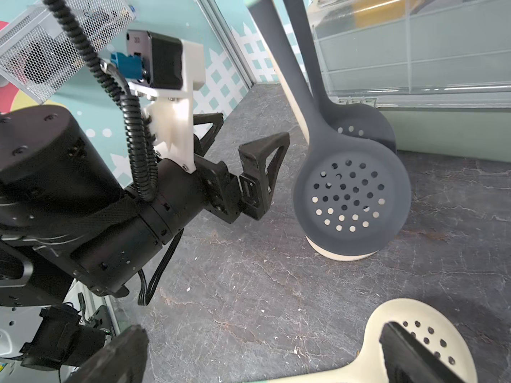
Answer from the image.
Operator: Tell me the horizontal and vertical moves to align the end effector with the dark perforated utensil seen at column 352, row 187.
Options: 8.4 cm to the left, 0.2 cm up | 8.4 cm to the right, 0.2 cm up
Robot: 8.4 cm to the right, 0.2 cm up
Operator: remaining end effector advance to the dark perforated utensil seen at column 352, row 187?
Options: 22.7 cm | 33.9 cm | 50.7 cm | 15.2 cm
Robot: 15.2 cm
